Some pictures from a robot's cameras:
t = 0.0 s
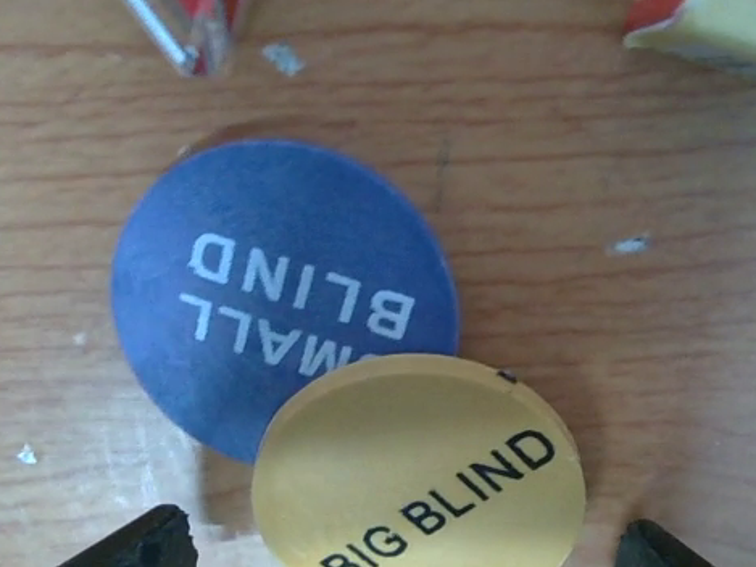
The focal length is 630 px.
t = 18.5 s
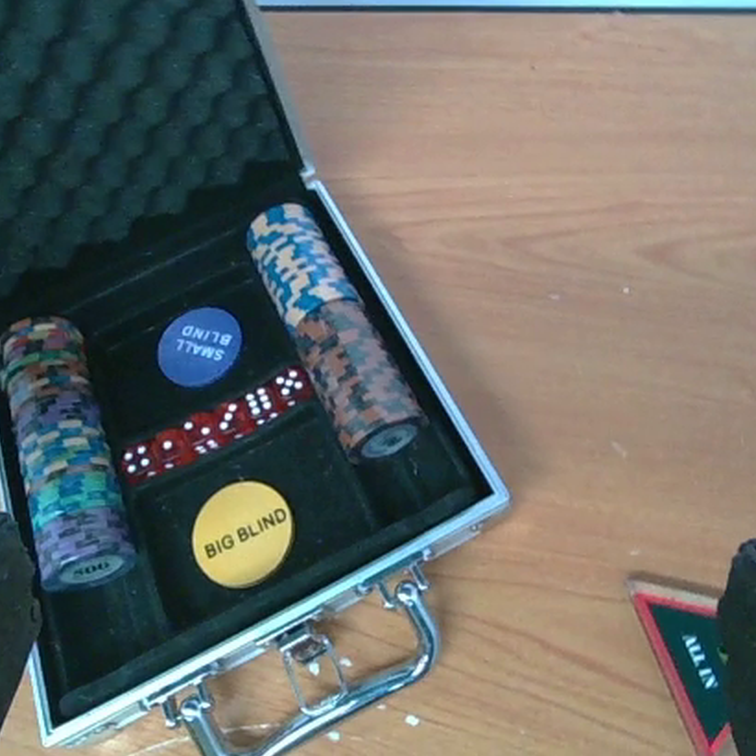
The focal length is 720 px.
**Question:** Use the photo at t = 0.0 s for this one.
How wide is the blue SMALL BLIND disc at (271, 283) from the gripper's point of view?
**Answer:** 3.2 centimetres

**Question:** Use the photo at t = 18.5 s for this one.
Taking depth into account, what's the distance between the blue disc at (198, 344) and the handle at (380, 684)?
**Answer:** 19.1 centimetres

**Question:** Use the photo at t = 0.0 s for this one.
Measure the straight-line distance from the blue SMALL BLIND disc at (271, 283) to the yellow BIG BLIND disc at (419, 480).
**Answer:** 3.4 centimetres

